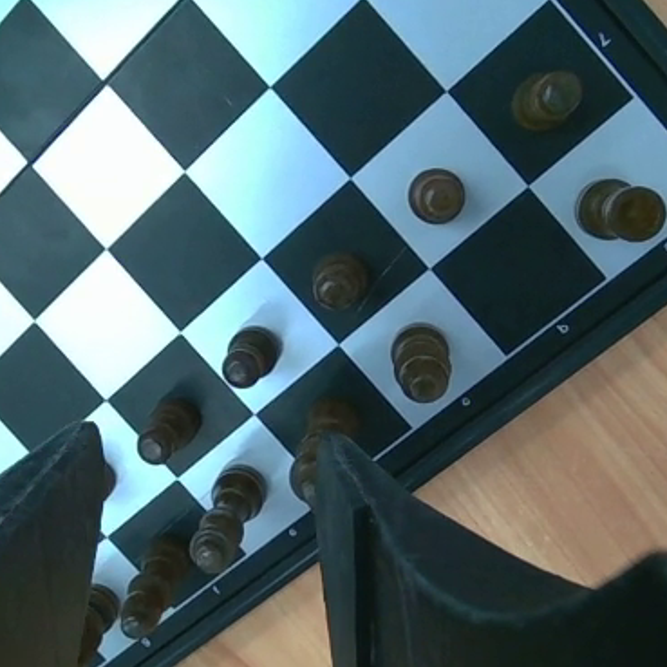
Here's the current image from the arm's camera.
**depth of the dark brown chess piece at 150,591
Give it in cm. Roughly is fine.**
24 centimetres.

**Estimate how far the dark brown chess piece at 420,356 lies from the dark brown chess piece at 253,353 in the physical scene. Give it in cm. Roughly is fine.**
5 centimetres.

